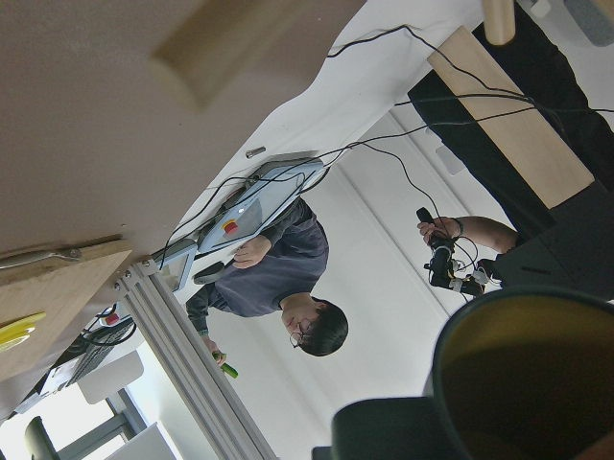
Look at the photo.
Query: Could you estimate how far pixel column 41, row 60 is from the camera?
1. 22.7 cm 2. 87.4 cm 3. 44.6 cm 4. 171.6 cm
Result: 1. 22.7 cm
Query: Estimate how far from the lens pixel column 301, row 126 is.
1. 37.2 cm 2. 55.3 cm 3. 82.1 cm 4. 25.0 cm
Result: 3. 82.1 cm
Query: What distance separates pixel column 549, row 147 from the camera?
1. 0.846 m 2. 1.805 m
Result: 1. 0.846 m
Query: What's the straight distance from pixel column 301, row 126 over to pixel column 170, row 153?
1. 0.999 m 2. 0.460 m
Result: 2. 0.460 m
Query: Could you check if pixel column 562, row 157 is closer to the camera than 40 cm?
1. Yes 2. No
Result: 2. No
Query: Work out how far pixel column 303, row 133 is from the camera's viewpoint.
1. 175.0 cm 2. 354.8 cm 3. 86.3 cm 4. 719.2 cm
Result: 3. 86.3 cm
